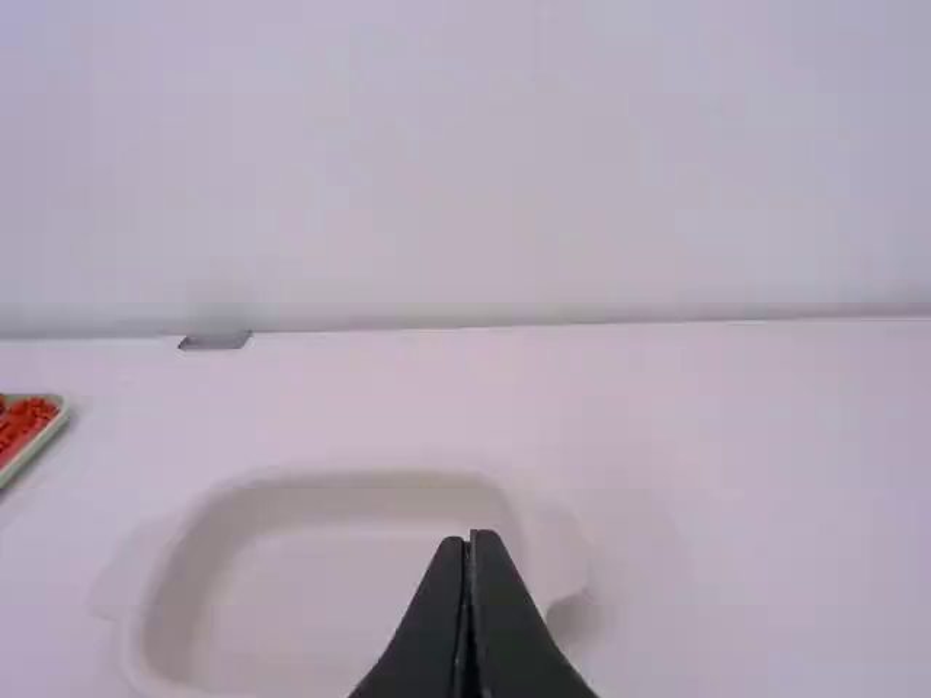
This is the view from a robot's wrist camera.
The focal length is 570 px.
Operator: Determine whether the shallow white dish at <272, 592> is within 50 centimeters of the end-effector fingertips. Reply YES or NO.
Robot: YES
